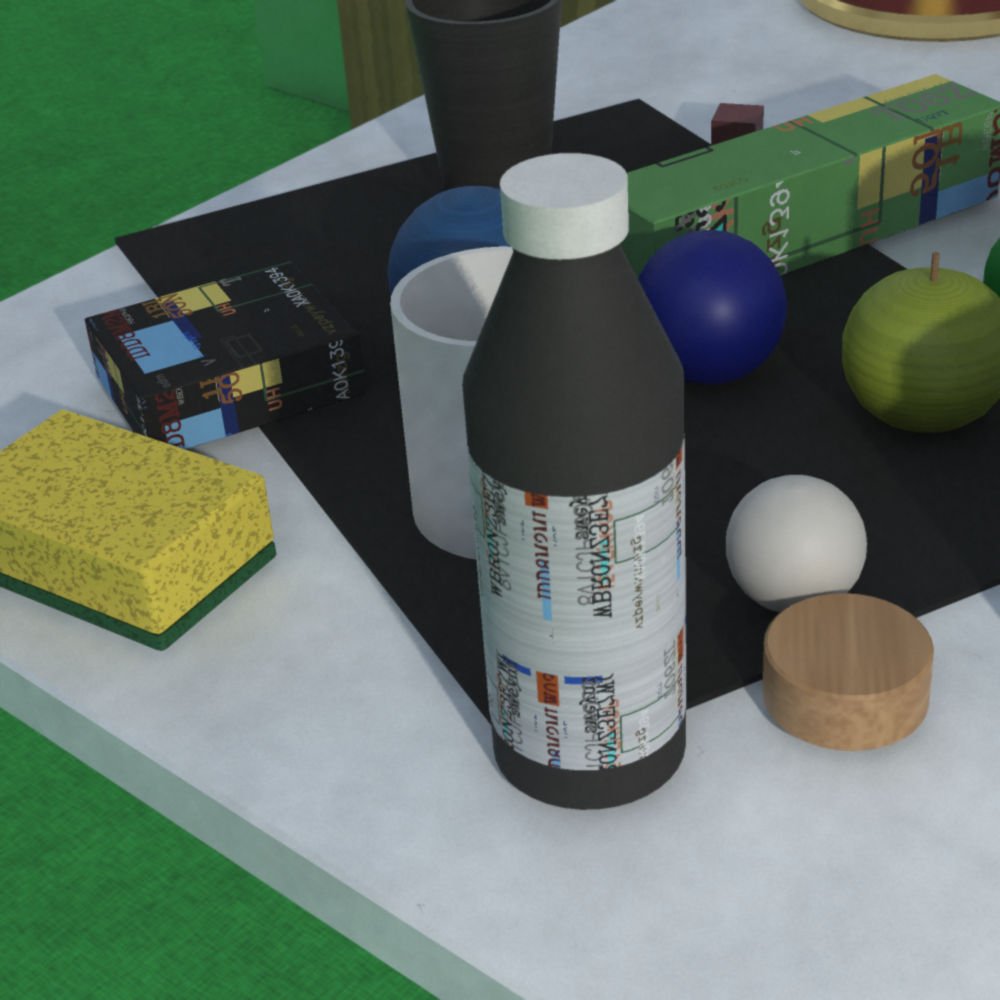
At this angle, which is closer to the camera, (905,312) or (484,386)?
(484,386)

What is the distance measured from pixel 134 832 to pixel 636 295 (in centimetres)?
130.1

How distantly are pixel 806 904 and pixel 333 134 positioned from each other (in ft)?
8.267

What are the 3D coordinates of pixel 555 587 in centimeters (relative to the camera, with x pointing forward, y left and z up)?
(47.1, -1.4, -2.2)

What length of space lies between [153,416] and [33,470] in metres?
0.061

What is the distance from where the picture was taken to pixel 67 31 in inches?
131.50

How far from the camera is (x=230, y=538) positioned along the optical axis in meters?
0.600

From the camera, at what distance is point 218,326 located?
69.8 cm

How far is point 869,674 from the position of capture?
20.54 inches

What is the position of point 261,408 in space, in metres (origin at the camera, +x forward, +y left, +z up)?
(0.685, 0.088, 0.034)

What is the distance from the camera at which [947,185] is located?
2.577 feet

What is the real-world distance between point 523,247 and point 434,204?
0.857 ft

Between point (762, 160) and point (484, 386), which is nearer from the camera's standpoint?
point (484, 386)

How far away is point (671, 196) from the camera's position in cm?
72.8

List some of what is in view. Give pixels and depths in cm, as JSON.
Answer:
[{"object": "bottle", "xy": [578, 498], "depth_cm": 45.4}, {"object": "cylinder", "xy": [847, 671], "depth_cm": 52.3}]

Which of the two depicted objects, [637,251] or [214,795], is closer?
[214,795]

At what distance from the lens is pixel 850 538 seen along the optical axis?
55.6 cm

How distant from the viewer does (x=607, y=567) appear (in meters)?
0.467
